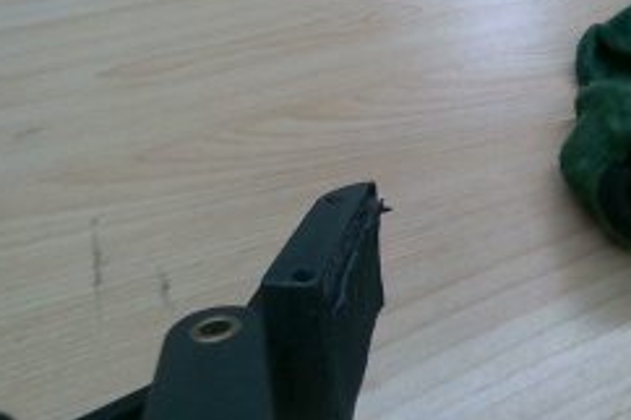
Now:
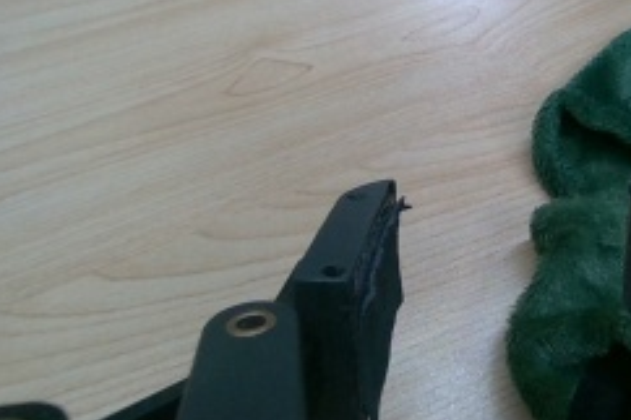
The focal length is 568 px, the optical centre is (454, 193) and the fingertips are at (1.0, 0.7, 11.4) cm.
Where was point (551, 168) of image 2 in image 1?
[588, 76]
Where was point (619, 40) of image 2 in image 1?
out of view
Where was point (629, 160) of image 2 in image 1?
out of view
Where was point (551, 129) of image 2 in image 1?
[589, 50]
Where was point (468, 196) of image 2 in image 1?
[530, 92]
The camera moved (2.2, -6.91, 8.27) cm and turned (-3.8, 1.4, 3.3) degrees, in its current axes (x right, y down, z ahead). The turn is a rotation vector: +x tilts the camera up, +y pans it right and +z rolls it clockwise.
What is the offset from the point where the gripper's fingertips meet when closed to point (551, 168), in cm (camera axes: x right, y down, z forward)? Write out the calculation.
Same point in image 1: (588, 76)
Lens distortion: small
With the camera's turn undone = (588, 76) rotated by (3.8, -1.4, -3.3) degrees = (567, 30)
Disparity in y = 30 - 168 = -138 px
Pixels from centre = 30 - 193 = -163 px
Depth = (focal length * move down - pixels from centre * move ahead) / disparity = (568 * (-6.91) - (-163) * 8.27) / (-138) = (-3924.88 - (-1348.01)) / (-138) = -2576.87 / (-138) = 18.7 cm
Right of the camera = (x - centre x) * depth / focal length = (551 - 454) * 18.7 / 568 = 3.2 cm
Down from the camera = (y - centre y) * depth / focal length = (168 - 193) * 18.7 / 568 = -0.8 cm
From the fingertips = (right, down, depth) - fingertips = (3.2, -0.8, 18.7) - (1.0, 0.7, 11.4) = (2.2, -1.5, 7.3) cm
Would the fingertips close on that exact spot? no
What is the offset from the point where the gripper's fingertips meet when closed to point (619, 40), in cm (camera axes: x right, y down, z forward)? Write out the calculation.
Same point in image 1: out of view, so can't triangulate
Estimated depth: about 20.9 cm
Right of the camera = (x - centre x) * depth / focal length = (619 - 454) * 20.9 / 568 = 6.1 cm
Down from the camera = (y - centre y) * depth / focal length = (40 - 193) * 20.9 / 568 = -5.6 cm
From the fingertips = (right, down, depth) - fingertips = (6.1, -5.6, 20.9) - (1.0, 0.7, 11.4) = (5.1, -6.3, 9.5) cm
Would the fingertips close on that exact spot? no
